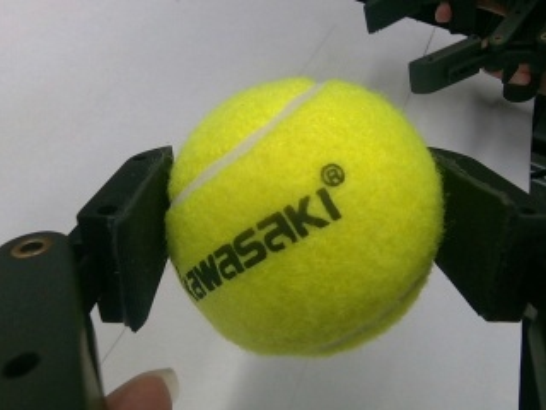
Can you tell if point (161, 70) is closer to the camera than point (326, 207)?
no
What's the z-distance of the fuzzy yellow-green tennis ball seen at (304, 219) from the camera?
Around 7.3 cm.
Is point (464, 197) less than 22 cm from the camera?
yes
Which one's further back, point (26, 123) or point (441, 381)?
Point (26, 123) is further away.
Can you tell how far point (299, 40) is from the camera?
Depth: 35.8 cm.
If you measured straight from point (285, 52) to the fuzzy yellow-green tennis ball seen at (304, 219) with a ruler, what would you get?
Roughly 30.8 cm.
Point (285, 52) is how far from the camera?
Estimated at 34.4 cm.
